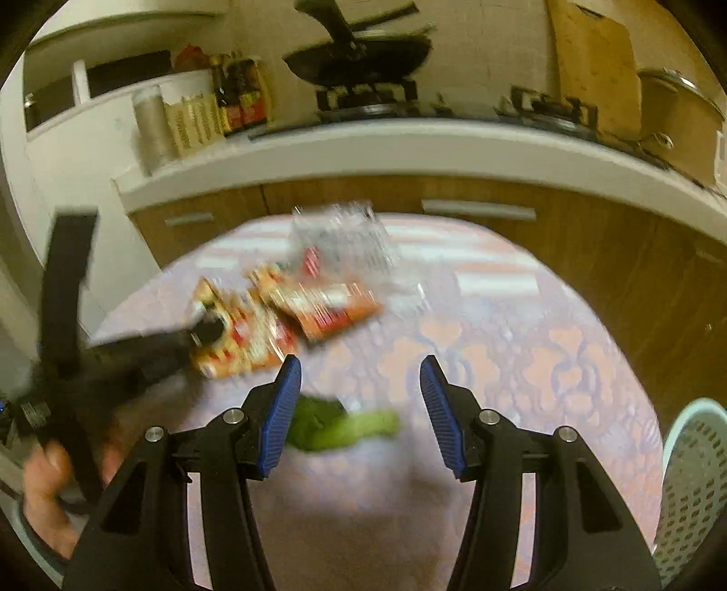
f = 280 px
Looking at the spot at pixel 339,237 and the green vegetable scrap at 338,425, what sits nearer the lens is the green vegetable scrap at 338,425.
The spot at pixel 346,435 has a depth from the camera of one hundred forty-one millimetres.
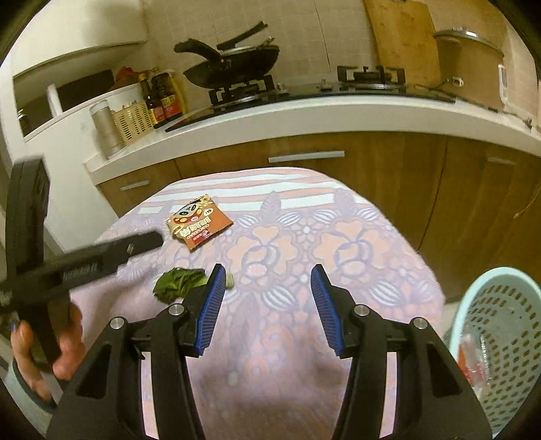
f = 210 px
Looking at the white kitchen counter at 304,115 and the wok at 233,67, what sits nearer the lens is the white kitchen counter.
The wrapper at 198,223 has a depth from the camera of two hundred eighty-two millimetres.
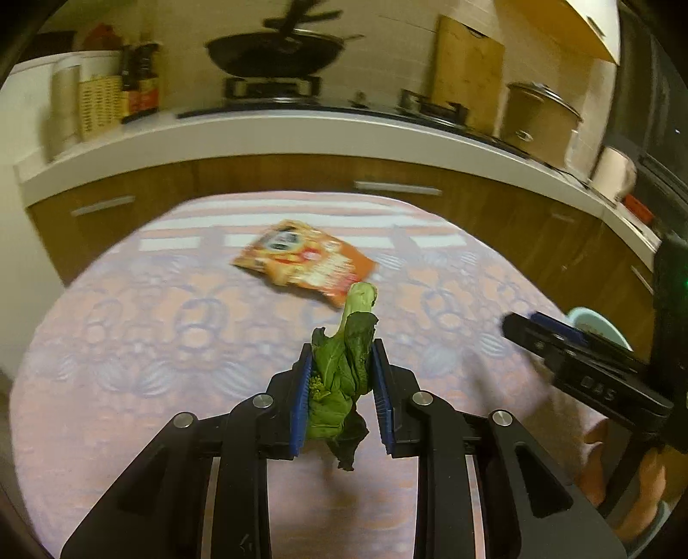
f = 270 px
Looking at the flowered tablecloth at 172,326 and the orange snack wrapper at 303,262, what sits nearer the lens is the flowered tablecloth.
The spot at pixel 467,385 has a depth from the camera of one hundred sixty-nine millimetres.
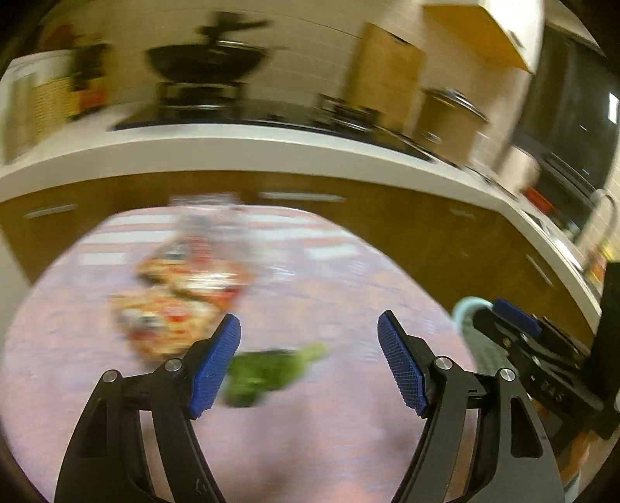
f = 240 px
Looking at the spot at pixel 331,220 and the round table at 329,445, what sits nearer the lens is the round table at 329,445.
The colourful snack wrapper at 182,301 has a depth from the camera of one hundred ninety-three millimetres.
